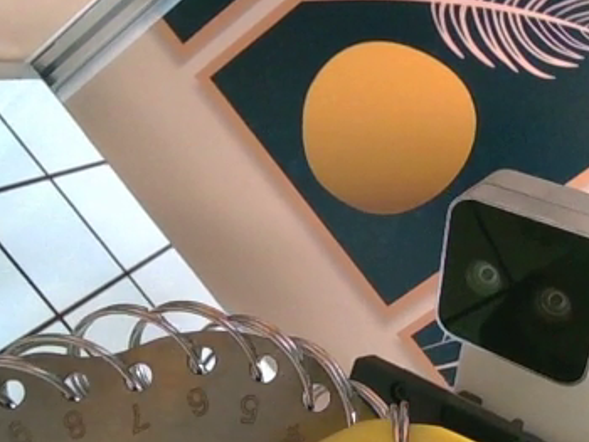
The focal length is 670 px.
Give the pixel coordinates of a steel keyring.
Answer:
(401,419)

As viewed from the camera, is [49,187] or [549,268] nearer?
[549,268]

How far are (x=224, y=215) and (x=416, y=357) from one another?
0.860ft

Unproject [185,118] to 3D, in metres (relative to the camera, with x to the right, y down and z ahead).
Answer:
(-0.113, -0.109, 0.726)

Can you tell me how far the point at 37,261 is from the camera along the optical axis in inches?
19.69

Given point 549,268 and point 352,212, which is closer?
point 549,268

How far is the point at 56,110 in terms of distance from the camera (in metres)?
0.647

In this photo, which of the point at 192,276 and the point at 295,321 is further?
the point at 295,321

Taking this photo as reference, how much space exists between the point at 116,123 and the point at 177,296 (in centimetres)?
22.9

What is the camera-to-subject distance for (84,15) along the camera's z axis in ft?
2.254

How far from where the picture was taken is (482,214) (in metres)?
0.157

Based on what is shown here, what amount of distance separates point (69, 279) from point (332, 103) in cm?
31.5

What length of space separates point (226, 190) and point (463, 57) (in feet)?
0.940

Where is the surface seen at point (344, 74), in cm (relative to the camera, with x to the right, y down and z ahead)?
(5.2, -15.0, 68.0)

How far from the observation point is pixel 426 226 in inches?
27.42

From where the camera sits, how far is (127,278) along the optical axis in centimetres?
57.2

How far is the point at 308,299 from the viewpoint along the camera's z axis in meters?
0.742

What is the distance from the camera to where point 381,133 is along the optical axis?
68.5 cm
